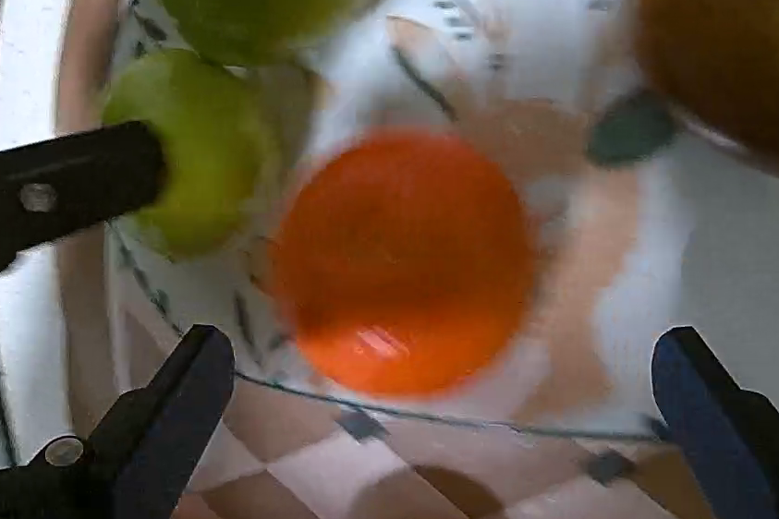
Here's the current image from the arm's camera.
Suppose the picture is drawn on a screen starting at its top row. Which shows up first, the large orange located at [400, 259] or the green fruit located at [221, 146]?
the green fruit
To drag a cursor across this photo from the large orange located at [400, 259] to the green fruit located at [221, 146], which way would you move the mouse, right or left?
left
So that the arms' paths don't cross, which object should the left-hand arm in the image handle, the green fruit located at [221, 146] or the large orange located at [400, 259]?
the green fruit
